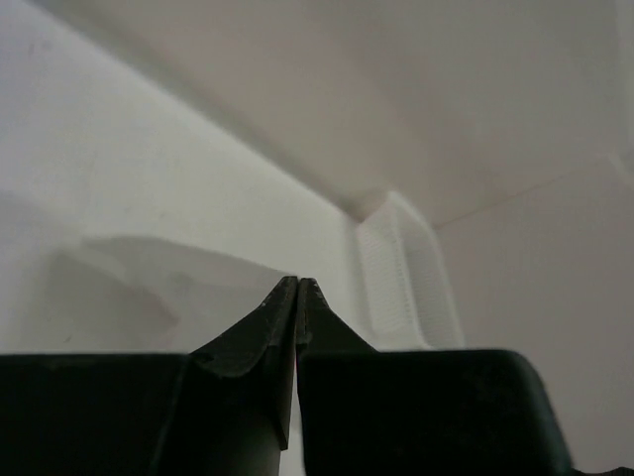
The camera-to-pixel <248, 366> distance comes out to 6.6 centimeters.
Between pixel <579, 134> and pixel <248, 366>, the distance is 83.5 centimeters.
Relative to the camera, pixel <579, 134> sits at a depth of 69.6 centimeters.
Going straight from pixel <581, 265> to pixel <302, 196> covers 57.1 centimeters.
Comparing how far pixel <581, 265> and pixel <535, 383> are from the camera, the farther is pixel <581, 265>.
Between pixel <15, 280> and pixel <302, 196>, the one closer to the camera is pixel <15, 280>.
